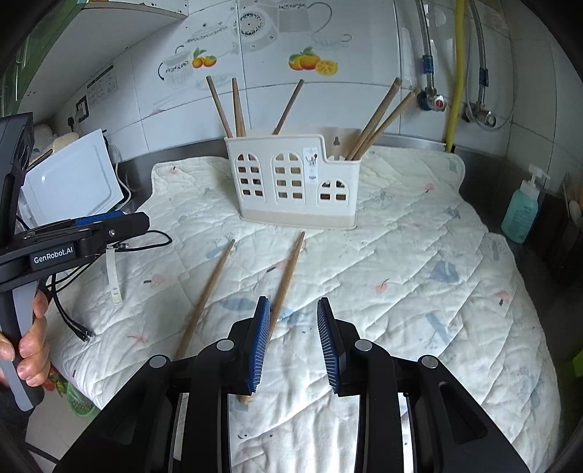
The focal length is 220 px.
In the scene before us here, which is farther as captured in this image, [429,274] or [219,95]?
[219,95]

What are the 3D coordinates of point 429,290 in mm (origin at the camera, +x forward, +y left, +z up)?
(224, -162, -50)

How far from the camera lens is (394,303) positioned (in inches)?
8.60

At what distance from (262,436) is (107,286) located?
31.2 centimetres

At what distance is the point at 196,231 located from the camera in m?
0.356

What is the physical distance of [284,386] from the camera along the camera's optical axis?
16.4 cm

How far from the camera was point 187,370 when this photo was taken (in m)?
0.068

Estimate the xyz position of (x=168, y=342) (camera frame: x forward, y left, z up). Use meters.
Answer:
(0.200, 0.132, -0.103)

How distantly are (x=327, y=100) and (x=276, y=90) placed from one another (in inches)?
4.29

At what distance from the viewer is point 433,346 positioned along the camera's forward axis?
17.0 centimetres

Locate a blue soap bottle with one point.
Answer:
(521, 213)

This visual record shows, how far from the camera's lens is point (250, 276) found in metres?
0.270

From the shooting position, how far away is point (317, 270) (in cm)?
26.9

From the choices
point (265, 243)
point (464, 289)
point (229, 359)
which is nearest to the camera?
point (229, 359)

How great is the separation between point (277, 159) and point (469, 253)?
313mm

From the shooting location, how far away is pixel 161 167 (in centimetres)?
50.0

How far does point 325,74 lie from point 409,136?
221mm

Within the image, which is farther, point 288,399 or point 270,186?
point 270,186
